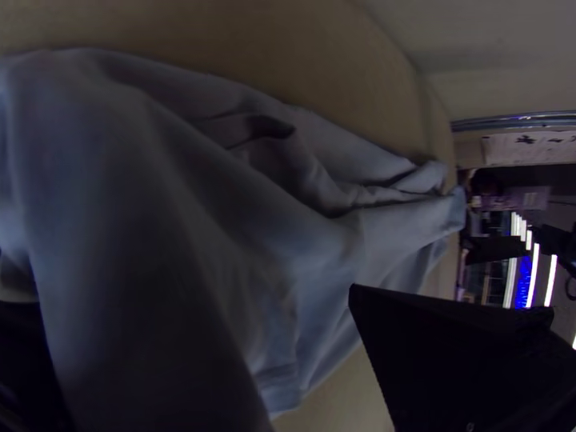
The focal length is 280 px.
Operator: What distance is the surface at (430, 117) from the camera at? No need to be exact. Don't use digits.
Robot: four hundred thirty-four millimetres
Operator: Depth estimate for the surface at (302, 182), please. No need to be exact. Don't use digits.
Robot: one hundred forty-four millimetres
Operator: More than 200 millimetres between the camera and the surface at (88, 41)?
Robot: no
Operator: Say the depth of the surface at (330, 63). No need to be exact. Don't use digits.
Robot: one hundred eighty-seven millimetres
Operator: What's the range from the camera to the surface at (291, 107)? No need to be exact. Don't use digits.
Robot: one hundred fifty millimetres
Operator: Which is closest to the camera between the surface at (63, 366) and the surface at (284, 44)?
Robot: the surface at (63, 366)
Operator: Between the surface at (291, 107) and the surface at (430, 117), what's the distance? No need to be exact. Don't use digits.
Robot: four hundred one millimetres
